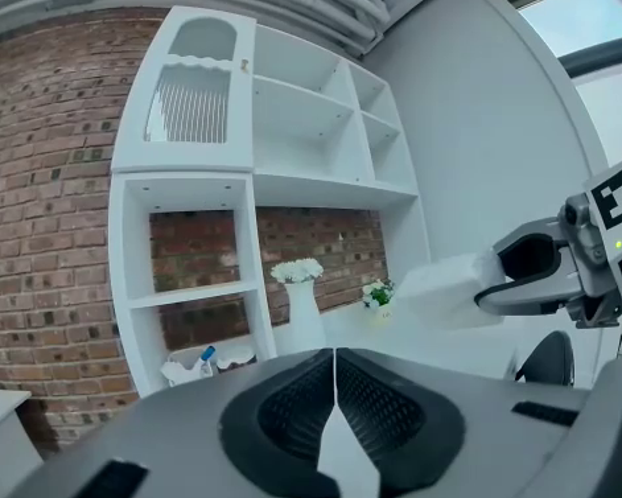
[request] i need the depth for point x=386, y=196
Measure in centimetres. No need to be exact. Leave out the unit.
[reply] 74
[request] Tell me how far into the scene point x=370, y=215 sits, measured from the camera. Measure in centimetres. No need to be exact. Leave out the unit.
[reply] 106
[request] Would you say point x=259, y=89 lies more than 31 centimeters from where the camera is? True or false?
[reply] true
[request] Could you estimate how far point x=192, y=334 is from the camera (centimetres)? No need to be exact. Leave out the unit.
[reply] 58
[request] Estimate how far from the lens point x=312, y=340 is. Measure in centimetres. No need to be exact. Leave out the unit.
[reply] 49
[request] Find the depth of point x=214, y=271. Measure in centimetres. No need to be exact. Leave out the unit.
[reply] 65
[request] Estimate how far from the lens point x=374, y=311 is. Measure in centimetres. No need to be exact. Leave out the unit.
[reply] 70
